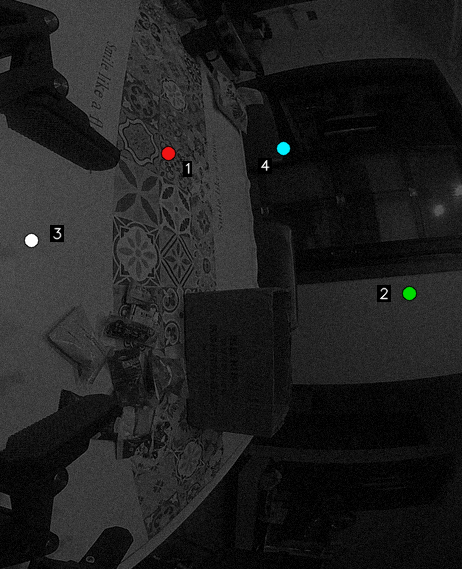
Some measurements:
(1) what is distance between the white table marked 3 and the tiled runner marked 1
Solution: roughly 30.8 cm
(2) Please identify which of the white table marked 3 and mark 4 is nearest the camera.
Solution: the white table marked 3
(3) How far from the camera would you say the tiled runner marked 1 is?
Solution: roughly 43.2 cm
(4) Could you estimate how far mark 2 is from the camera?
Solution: roughly 127.7 cm
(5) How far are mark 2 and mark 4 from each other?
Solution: roughly 206.0 cm
